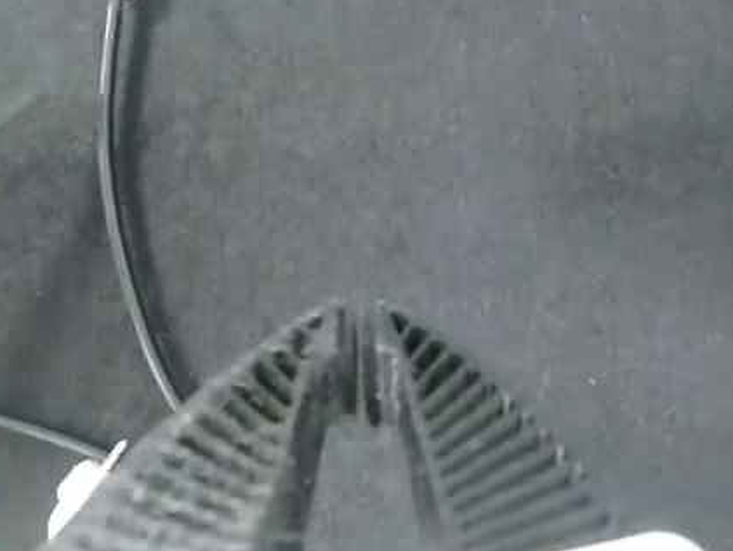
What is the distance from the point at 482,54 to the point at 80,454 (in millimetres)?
139

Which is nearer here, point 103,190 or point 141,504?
point 141,504

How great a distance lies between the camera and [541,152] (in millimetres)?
187

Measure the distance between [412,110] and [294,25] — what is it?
1.38 inches

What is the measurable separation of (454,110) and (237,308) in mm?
72

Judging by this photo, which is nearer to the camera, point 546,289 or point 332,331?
point 332,331

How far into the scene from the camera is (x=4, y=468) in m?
0.207

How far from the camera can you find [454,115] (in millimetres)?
188

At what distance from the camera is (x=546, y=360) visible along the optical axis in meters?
0.193

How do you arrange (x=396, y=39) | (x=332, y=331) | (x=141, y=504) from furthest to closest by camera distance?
(x=396, y=39) > (x=332, y=331) > (x=141, y=504)

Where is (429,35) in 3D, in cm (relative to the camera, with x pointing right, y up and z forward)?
(1.5, 5.8, 18.6)

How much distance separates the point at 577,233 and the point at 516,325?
0.027 m

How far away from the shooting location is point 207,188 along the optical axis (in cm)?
19.4

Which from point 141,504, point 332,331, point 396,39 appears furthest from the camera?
point 396,39

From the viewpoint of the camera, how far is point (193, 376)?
0.200 metres

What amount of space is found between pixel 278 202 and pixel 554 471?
115mm

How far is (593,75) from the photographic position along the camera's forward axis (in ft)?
0.603

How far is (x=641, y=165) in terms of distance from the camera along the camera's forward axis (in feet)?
0.609

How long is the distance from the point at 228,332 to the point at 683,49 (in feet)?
0.426

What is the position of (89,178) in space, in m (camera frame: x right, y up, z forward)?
(-0.067, 0.024, 0.196)

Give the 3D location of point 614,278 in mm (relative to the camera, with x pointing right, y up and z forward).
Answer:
(60, -1, 189)

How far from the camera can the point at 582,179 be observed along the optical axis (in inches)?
7.36

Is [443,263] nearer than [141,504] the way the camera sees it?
No
